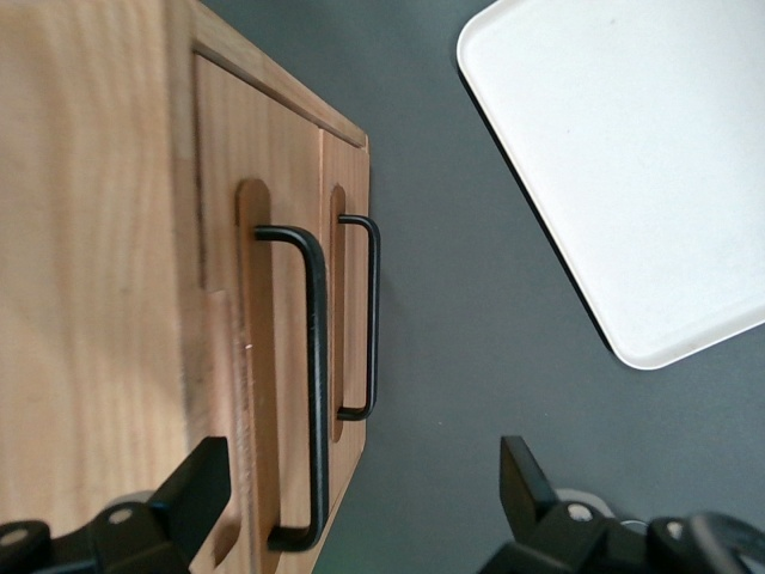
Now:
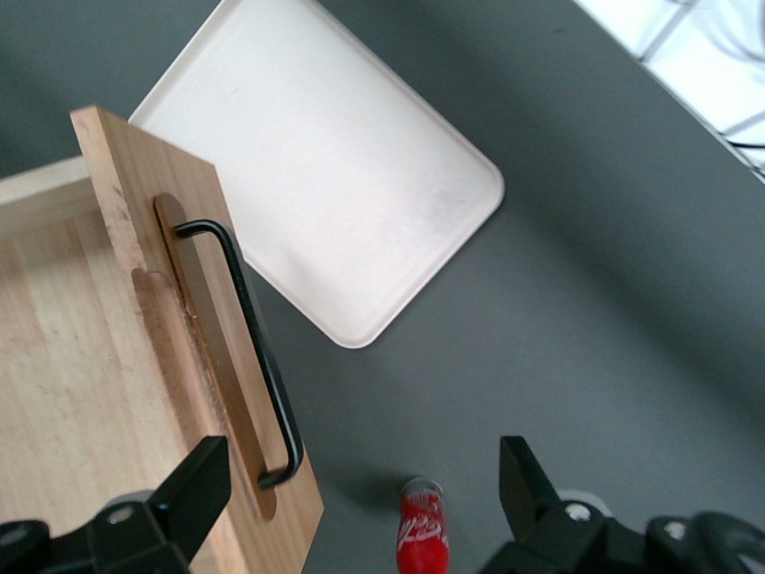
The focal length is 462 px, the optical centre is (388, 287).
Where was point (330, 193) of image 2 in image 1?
[679, 183]
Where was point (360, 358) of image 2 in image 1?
[632, 379]
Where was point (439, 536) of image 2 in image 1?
out of view
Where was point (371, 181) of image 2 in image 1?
[736, 185]
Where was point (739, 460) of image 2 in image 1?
out of view
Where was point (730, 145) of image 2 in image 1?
out of view
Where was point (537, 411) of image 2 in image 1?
out of view
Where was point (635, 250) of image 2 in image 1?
out of view
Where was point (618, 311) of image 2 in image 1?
out of view
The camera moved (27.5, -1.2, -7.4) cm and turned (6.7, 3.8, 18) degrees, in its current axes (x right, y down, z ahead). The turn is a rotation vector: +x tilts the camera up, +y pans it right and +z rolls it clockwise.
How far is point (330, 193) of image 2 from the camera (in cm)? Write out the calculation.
Match in image 1: (679, 183)
Lens distortion: small
Corrected for the turn = (679, 183) rotated by (-6.7, -3.8, -18) degrees = (596, 166)
Disparity in x = 596 - 330 = 266 px
Pixels from centre = 596 - 388 = 208 px
Depth = (focal length * move right - pixels from centre * move ahead) / disparity = (462 * 27.5 - 208 * (-7.4)) / 266 = (12705 - (-1539.2)) / 266 = 14244.2 / 266 = 53.5 cm
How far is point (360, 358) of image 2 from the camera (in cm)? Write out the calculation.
Match in image 1: (632, 379)
Lens distortion: small
Corrected for the turn = (632, 379) rotated by (-6.7, -3.8, -18) degrees = (623, 356)
Disparity in x = 623 - 360 = 263 px
Pixels from centre = 623 - 388 = 235 px
Depth = (focal length * move right - pixels from centre * move ahead) / disparity = (462 * 27.5 - 235 * (-7.4)) / 263 = (12705 - (-1739)) / 263 = 14444 / 263 = 54.9 cm
